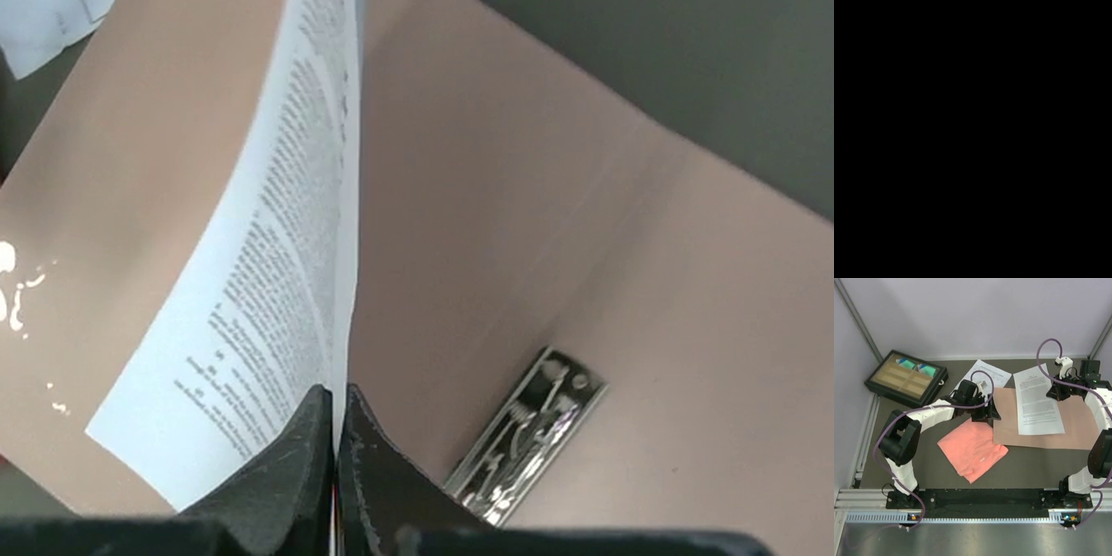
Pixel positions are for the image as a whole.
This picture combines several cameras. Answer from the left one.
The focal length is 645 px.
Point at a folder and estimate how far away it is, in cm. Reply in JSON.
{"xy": [613, 278], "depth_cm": 27.7}
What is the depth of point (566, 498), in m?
0.281
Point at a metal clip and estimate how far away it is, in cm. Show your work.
Pixel: (523, 442)
Opposite edges: (498, 415), (553, 456)
Span in the image = sqrt((553 - 498)**2 + (456 - 415)**2) = 69 px
Physical span ~ 3.0 cm
Depth = focal length * physical span / span in the image = 645 * 3.0 / 69 = 28.0 cm
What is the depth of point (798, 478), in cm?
26.1
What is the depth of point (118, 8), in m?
0.307
